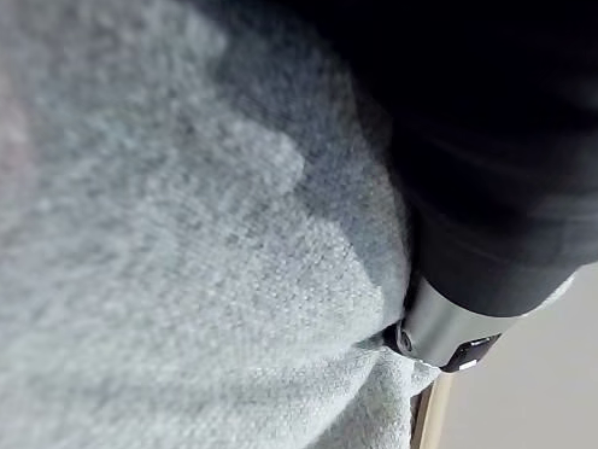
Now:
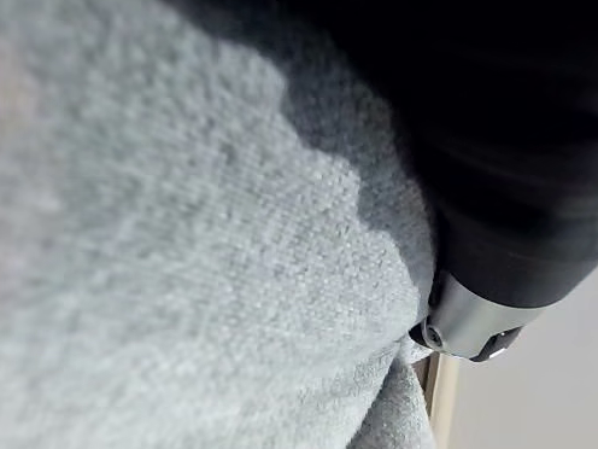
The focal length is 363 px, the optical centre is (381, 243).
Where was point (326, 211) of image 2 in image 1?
moved
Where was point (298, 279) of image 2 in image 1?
moved
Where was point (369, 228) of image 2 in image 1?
moved
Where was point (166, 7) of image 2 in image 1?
moved
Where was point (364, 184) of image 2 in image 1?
moved
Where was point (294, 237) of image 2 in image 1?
moved
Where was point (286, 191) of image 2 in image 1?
moved
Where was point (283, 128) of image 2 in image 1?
moved
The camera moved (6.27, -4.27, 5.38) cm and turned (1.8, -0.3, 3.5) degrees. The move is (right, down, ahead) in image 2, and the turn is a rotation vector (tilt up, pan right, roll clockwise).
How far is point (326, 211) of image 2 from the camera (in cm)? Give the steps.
Match in image 1: it moved, so can't triangulate
Depth ~ 5.5 cm
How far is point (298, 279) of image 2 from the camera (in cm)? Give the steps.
Match in image 1: it moved, so can't triangulate
Depth ~ 5.5 cm
